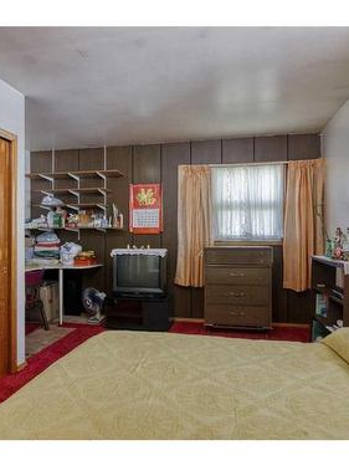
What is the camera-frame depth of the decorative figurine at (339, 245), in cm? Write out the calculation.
Edges: (340, 227), (338, 259)
Real span across the line of sight ≈ 30.3 cm
Span in pixels = sqrt((340 - 338)^2 + (259 - 227)^2) = 32 px
Focal length ≈ 310 px
Depth = focal length * real span / span in pixels = 310 * 30.3 / 32 = 293.5 cm
